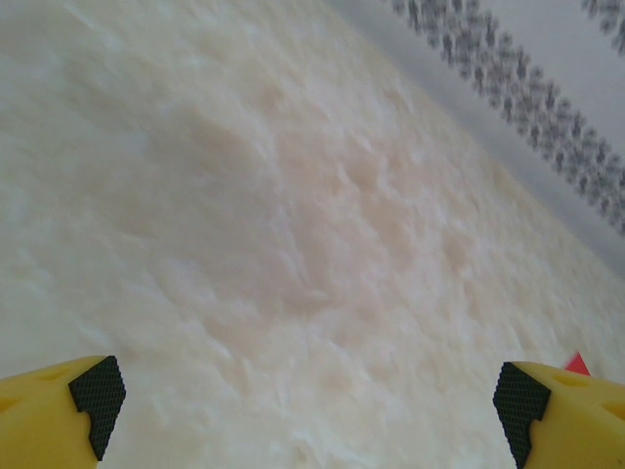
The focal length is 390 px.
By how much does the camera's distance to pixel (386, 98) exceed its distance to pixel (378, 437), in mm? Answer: ~169mm.
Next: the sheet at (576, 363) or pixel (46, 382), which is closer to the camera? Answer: Pixel (46, 382).
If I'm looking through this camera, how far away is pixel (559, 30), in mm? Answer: ~422mm.
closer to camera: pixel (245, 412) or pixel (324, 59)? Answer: Pixel (245, 412).
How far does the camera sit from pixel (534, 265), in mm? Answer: ~494mm.
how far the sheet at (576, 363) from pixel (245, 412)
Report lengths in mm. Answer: ~438mm.
